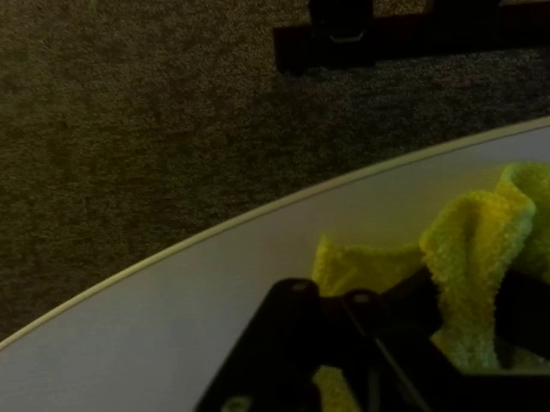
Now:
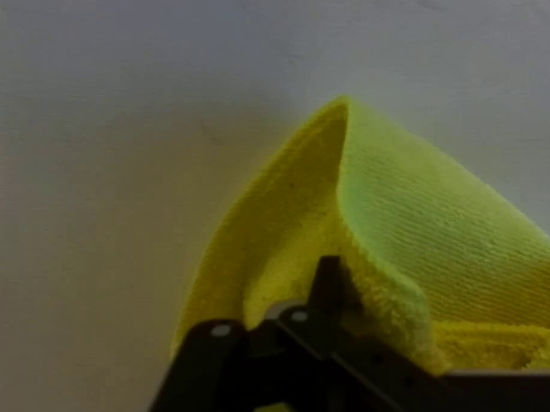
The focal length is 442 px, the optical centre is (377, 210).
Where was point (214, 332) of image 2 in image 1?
on the gripper
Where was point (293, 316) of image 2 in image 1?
on the gripper
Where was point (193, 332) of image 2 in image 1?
on the gripper
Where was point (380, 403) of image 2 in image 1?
on the gripper
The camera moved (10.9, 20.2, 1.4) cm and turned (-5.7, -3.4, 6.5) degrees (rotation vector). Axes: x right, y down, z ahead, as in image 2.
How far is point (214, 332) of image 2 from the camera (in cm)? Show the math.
Match in image 1: it moves with the camera, so can't triangulate
Depth by eye ≈ 10.5 cm
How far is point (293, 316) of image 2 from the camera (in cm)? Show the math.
Match in image 1: it moves with the camera, so can't triangulate
Depth by eye ≈ 11.4 cm
